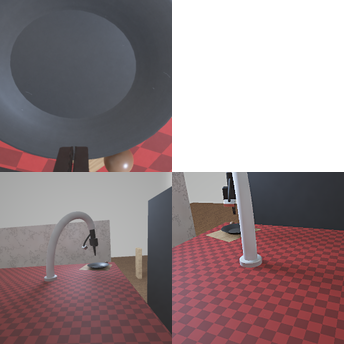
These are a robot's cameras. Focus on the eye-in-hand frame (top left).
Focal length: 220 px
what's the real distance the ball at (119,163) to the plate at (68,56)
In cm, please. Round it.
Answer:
13
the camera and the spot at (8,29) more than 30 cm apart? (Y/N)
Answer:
N
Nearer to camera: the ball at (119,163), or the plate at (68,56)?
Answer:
plate
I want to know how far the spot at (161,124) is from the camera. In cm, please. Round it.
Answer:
21
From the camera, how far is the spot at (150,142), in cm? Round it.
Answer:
26
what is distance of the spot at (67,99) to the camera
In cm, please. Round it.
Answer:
22
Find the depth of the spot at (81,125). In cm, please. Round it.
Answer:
23
